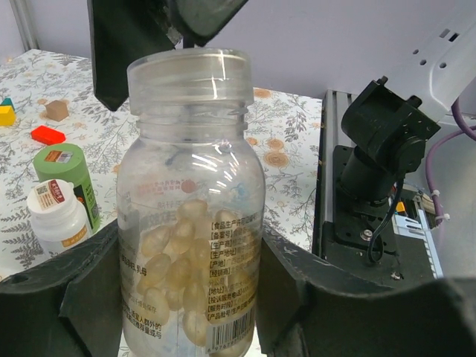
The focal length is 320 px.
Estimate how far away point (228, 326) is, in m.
0.100
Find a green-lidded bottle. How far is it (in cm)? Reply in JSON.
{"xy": [59, 163], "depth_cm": 31.7}
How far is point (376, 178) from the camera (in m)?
0.393
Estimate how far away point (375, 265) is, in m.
0.359
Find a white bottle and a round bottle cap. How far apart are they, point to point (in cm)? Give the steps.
White bottle: at (57, 212), depth: about 27.3 cm
Round bottle cap: at (189, 76), depth: about 8.5 cm
Offset across the image: about 12.8 cm
Depth offset = 27.3 - 8.5 = 18.8 cm
Straight-line distance = sqrt(offset across the image^2 + depth offset^2) = sqrt(12.8^2 + 18.8^2) = 22.7 cm
